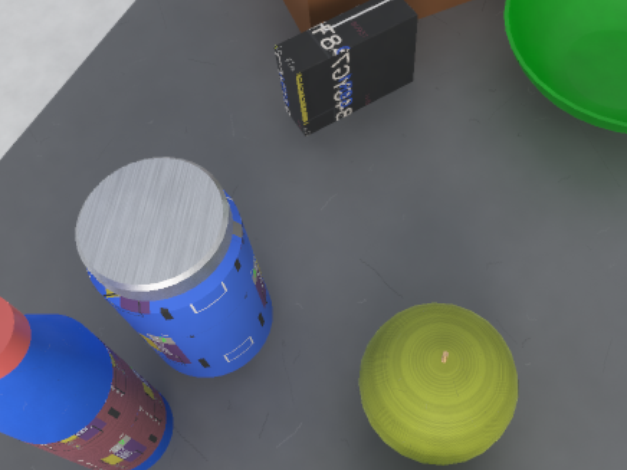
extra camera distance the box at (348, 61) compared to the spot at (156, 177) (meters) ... 0.122
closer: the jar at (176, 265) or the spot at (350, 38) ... jar at (176, 265)
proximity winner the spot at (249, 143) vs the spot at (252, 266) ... spot at (252, 266)
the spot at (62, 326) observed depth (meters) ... 0.278
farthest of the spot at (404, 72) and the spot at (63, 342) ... spot at (404, 72)
